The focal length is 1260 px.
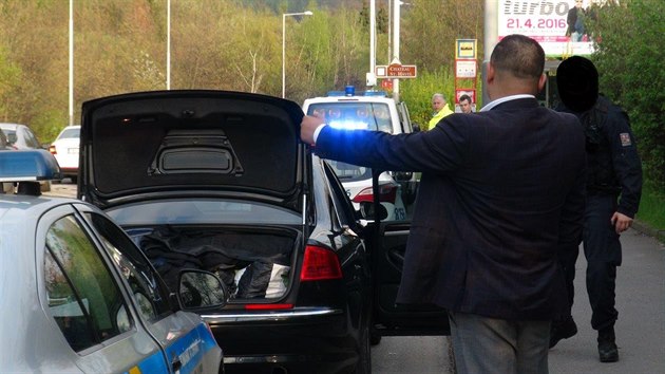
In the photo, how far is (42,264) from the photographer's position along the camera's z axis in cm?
318

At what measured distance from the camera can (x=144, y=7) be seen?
7381cm

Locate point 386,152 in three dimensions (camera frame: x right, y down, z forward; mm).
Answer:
(192, -121, 4438)

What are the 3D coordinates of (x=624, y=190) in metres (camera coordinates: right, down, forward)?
(1.82, 0.02, 7.86)

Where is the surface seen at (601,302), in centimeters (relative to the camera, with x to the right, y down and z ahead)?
(175, 75, 820)

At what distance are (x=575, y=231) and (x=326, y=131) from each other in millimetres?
993

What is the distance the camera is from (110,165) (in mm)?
7305

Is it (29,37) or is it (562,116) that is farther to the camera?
(29,37)

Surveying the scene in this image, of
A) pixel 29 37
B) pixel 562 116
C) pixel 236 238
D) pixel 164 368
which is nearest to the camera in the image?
pixel 164 368

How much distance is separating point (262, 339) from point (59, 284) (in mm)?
2997

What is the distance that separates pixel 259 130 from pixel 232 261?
30.5 inches

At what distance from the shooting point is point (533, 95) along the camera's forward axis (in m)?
4.53

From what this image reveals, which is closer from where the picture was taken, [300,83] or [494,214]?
[494,214]

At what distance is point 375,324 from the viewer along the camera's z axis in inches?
287

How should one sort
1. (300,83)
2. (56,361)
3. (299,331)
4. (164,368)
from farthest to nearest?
(300,83) > (299,331) > (164,368) > (56,361)

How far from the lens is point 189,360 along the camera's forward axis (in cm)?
434

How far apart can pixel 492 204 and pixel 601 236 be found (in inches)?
155

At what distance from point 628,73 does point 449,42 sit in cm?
3866

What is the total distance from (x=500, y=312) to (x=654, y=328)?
19.1 ft

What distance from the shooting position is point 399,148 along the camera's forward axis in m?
4.41

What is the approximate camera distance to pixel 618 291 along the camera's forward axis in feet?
39.1

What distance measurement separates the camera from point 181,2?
7106cm

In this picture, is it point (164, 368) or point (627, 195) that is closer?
point (164, 368)
